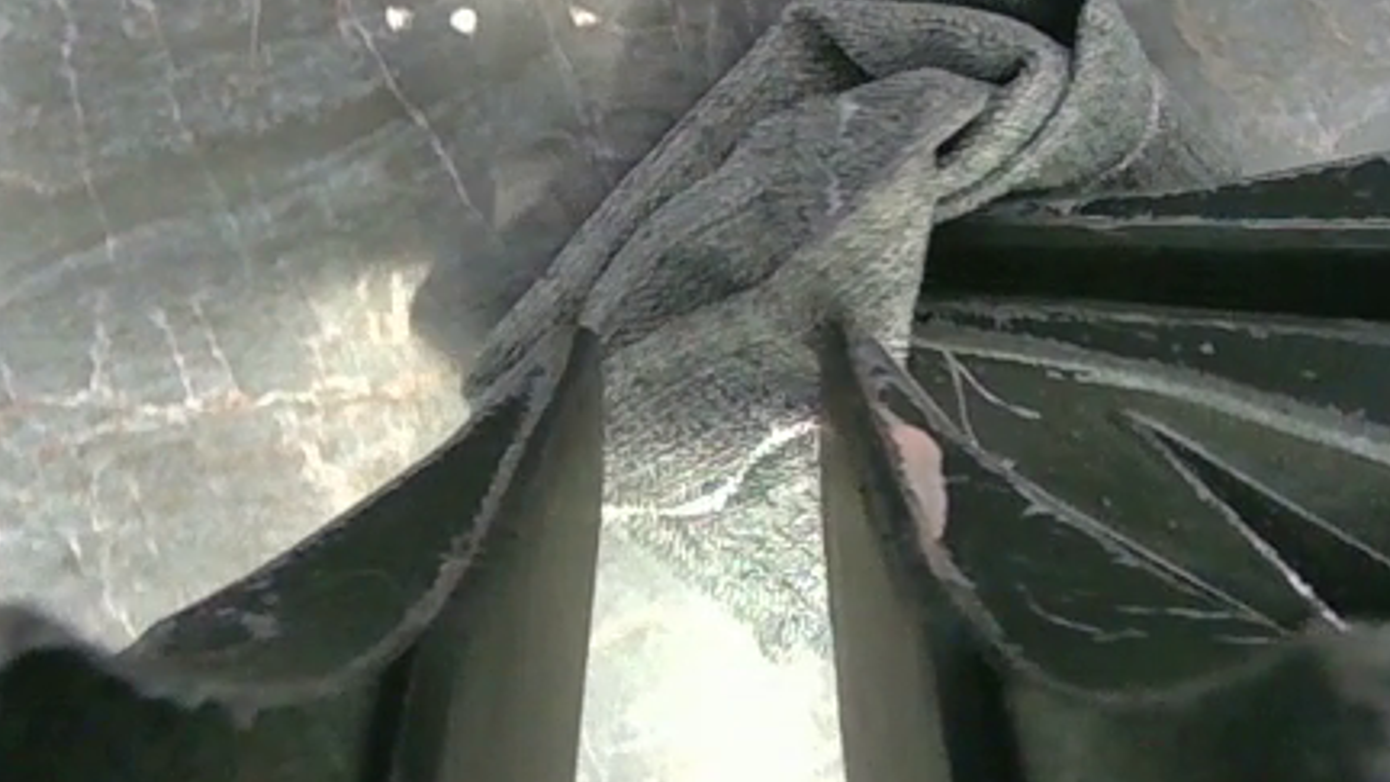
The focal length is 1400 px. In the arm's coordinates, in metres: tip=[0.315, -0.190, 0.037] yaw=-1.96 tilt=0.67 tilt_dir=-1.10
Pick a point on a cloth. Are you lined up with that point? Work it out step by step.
Cloth: pixel (944, 91)
Where the gripper would land if it went straight down: (692, 346)
Gap right in the image ≈ 0.028 m
Gap up in the image ≈ 0.026 m
Image right, in the arm's axes = (cos(yaw), sin(yaw)) = (cos(-1.96), sin(-1.96)) = (-0.379, -0.925)
Image up, in the arm's axes = (-sin(yaw), cos(yaw)) = (0.925, -0.379)
Move = gap right × image right + gap up × image up = 0.028 × (-0.379, -0.925) + 0.026 × (0.925, -0.379) = (0.013, -0.036) m
New position = tip + move = (0.315, -0.190) + (0.013, -0.036) = (0.328, -0.226) m
Length of the move = √(0.013² + (-0.036)²) = 0.038 m
Lined up (within 0.02 m)? 0.038 ≥ 0.02, so no
